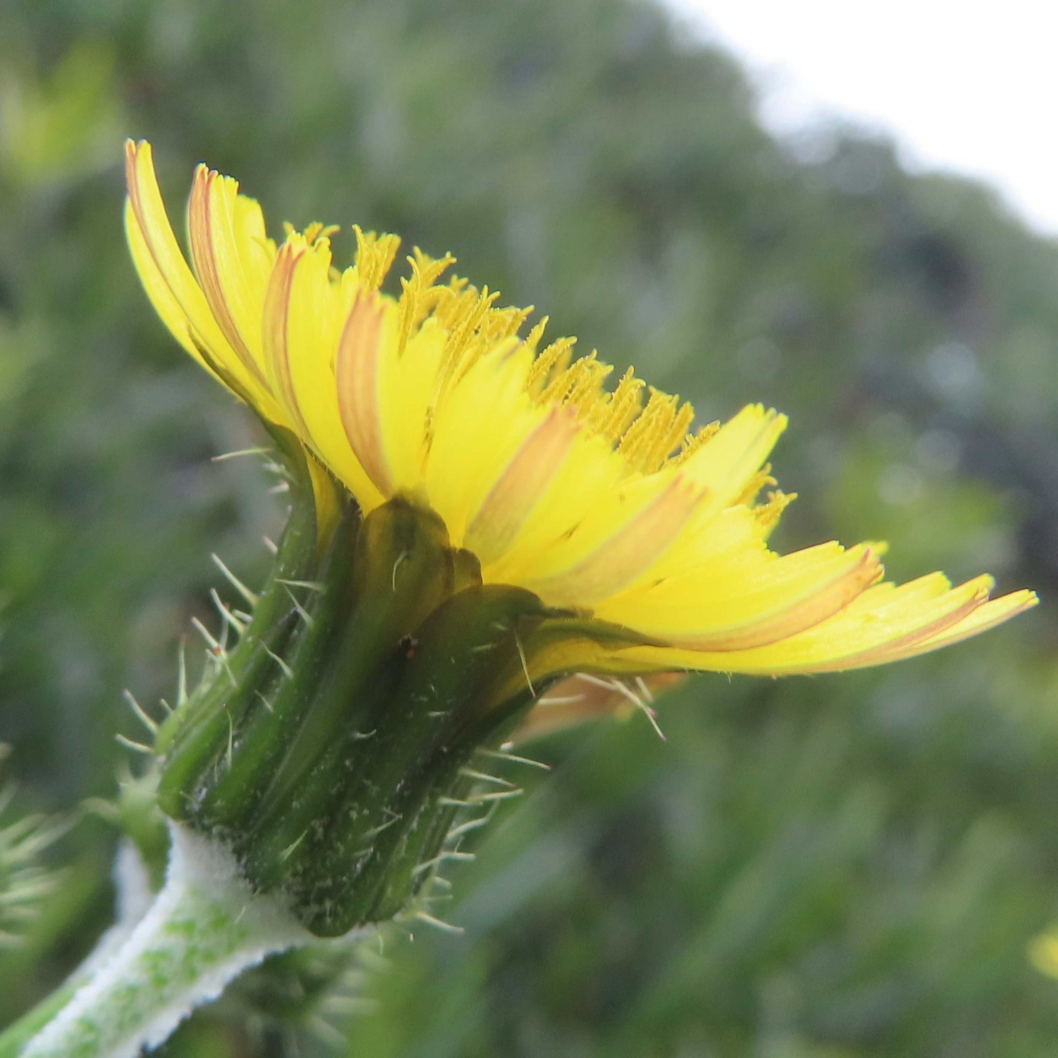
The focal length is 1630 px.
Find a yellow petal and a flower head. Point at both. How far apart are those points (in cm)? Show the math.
Yellow petal: pixel (866, 631), depth ~ 4.6 cm
Flower head: pixel (463, 555), depth ~ 4.6 cm
Gap in the image plane ~ 1.2 cm
Depth gap = 4.6 - 4.6 = 0.0 cm
Straight-line distance = sqrt(gap in the image plane**2 + depth gap**2) = sqrt(1.2**2 + 0.0**2) = 1.2 cm
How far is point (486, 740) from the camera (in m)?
0.050
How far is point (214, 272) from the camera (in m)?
0.044
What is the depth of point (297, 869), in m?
0.048
